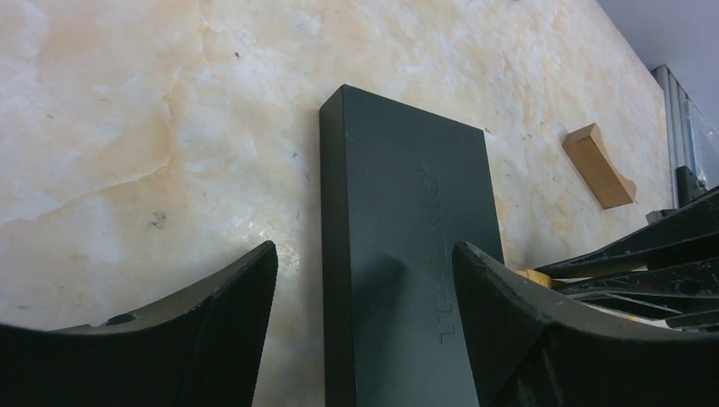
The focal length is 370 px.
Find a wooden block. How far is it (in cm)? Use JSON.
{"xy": [599, 166], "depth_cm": 32.0}
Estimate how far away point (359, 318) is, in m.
0.14
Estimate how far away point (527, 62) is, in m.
0.34
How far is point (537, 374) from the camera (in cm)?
7.6
